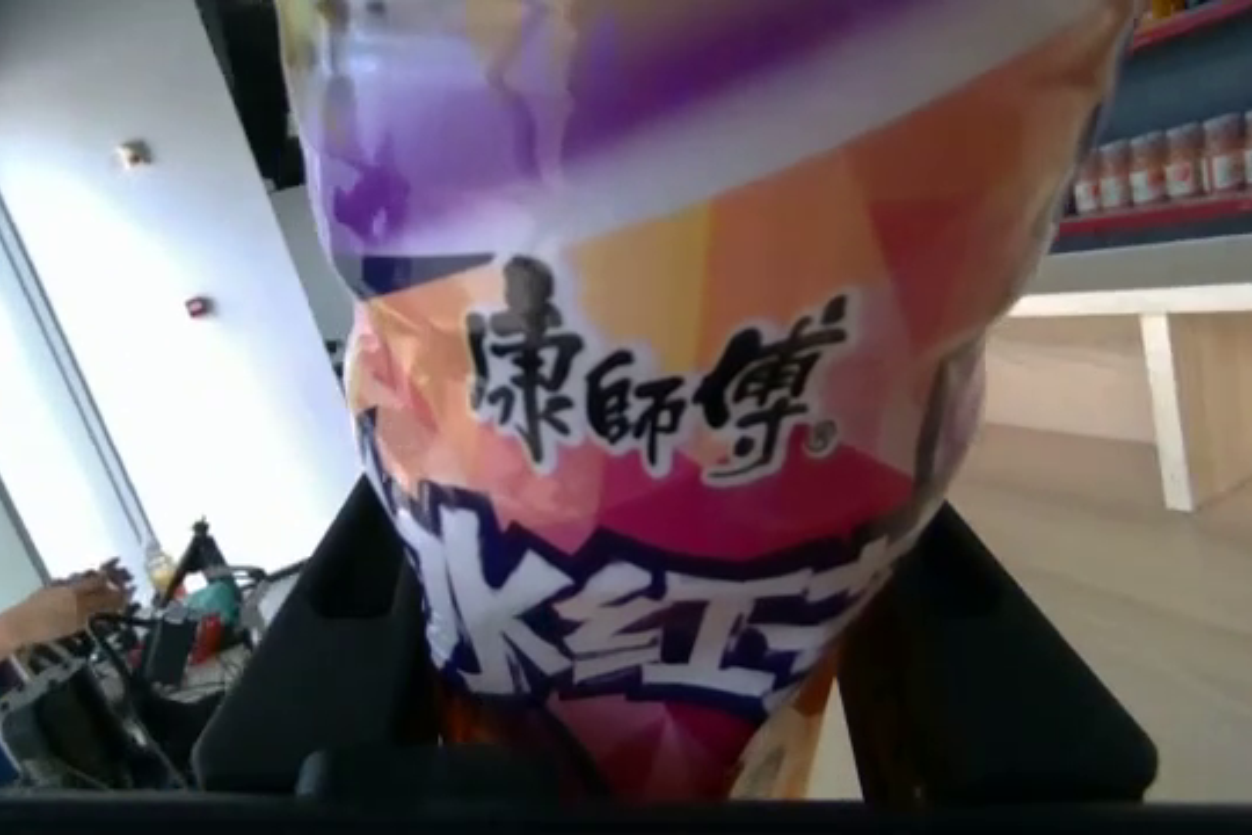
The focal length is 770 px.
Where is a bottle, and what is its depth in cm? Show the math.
Pixel: (1183, 138)
Edges: (1183, 126), (1183, 198)
Apparent size = 198 − 126 = 72 px
Actual size ≈ 15.8 cm
Distance = focal length × actual size ÷ apparent size = 770 × 15.8 ÷ 72 = 169.0 cm
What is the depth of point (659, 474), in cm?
6.0
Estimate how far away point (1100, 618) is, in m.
0.479
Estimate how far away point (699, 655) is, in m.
0.071
